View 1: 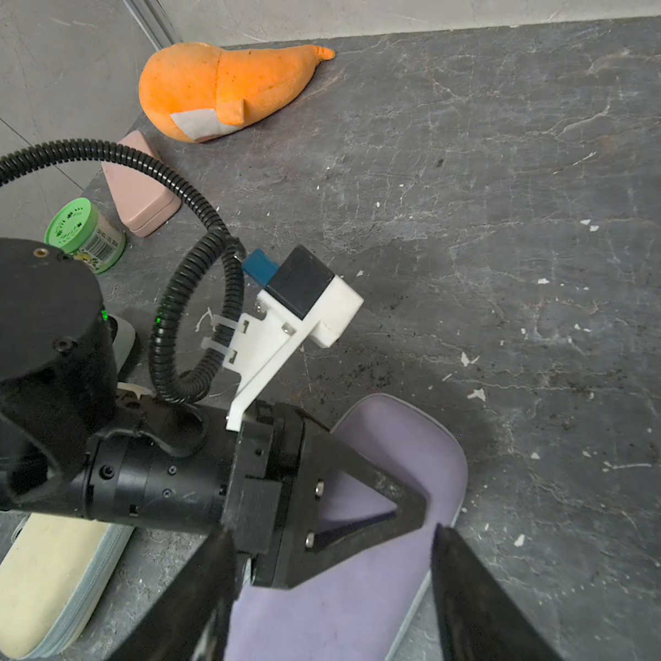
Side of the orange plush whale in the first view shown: left.
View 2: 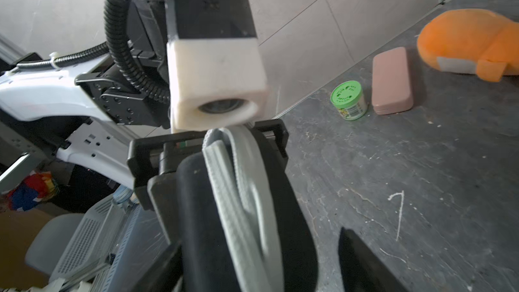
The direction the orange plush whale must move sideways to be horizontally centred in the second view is left.
